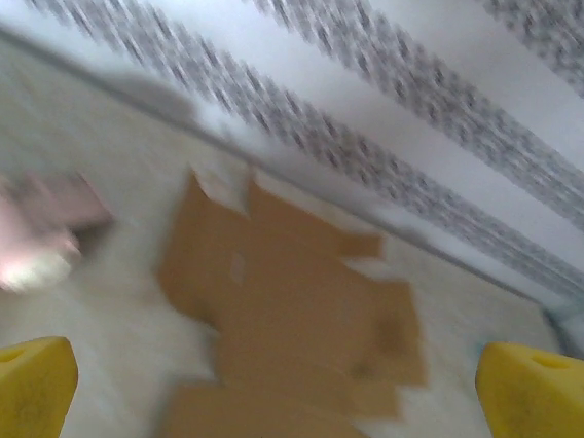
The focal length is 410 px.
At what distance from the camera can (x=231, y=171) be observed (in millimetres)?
519

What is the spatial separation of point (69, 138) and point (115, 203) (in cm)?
8.6

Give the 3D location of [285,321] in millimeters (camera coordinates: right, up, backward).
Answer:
(-8, -109, -433)

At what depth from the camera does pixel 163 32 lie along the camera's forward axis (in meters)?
0.45

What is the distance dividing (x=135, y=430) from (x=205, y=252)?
0.18 m

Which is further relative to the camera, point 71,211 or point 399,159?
point 399,159

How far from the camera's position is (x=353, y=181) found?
0.62 metres

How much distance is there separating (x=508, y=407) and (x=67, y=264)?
308 mm

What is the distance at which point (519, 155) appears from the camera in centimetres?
58.4

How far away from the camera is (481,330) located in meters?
0.66

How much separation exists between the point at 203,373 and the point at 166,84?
1.128 feet

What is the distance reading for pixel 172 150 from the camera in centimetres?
47.6

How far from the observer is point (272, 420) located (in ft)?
1.19

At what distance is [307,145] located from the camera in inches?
22.33

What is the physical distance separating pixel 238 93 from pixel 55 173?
237 mm

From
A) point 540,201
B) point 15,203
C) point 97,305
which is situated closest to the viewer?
point 15,203

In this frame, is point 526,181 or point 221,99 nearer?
point 221,99

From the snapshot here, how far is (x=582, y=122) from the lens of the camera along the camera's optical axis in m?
0.54

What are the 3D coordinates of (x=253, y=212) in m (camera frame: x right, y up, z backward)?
(-0.048, 0.008, -0.498)

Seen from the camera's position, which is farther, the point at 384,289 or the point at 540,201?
the point at 540,201

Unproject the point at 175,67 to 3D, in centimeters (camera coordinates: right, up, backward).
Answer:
(-14.1, 18.3, -47.8)

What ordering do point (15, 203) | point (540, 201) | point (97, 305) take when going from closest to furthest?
point (15, 203) → point (97, 305) → point (540, 201)

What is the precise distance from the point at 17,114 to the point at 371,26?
38.0 centimetres
